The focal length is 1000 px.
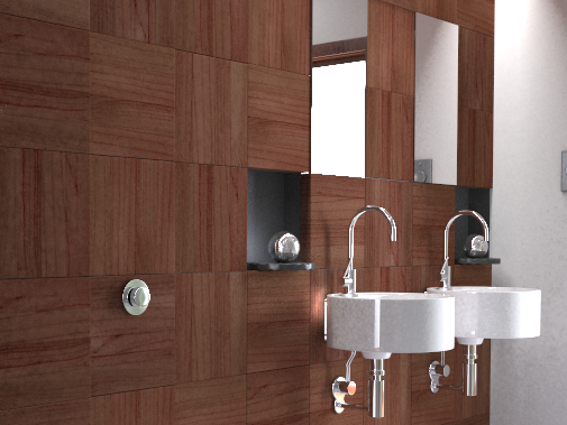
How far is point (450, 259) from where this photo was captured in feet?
5.14

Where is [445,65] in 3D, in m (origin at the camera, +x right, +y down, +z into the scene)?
(0.25, -0.23, 1.58)

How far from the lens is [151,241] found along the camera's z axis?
2.00 metres

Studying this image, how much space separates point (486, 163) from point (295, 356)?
0.49 m

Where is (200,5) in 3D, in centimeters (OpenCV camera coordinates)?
(-16, -40, 192)

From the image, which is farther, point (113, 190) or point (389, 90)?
point (113, 190)

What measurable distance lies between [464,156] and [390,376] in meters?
0.37

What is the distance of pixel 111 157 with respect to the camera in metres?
2.07

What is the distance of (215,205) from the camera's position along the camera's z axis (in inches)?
74.3

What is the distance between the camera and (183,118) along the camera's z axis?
1.94 metres

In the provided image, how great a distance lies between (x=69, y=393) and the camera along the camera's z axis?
7.06ft

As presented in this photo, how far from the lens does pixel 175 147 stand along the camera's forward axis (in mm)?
1956

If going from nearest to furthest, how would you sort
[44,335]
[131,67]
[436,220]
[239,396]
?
1. [436,220]
2. [239,396]
3. [131,67]
4. [44,335]

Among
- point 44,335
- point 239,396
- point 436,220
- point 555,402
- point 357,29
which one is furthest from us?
point 44,335

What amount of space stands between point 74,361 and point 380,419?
79 centimetres

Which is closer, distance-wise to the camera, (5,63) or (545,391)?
(545,391)

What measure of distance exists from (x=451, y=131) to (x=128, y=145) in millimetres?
745

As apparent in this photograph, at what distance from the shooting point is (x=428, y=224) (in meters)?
1.59

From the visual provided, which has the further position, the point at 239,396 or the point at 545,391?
the point at 239,396

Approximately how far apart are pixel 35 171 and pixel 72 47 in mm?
294

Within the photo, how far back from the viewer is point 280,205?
70.3 inches

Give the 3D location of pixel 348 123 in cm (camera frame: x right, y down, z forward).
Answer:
(11, -15, 170)

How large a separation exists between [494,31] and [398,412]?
0.61m
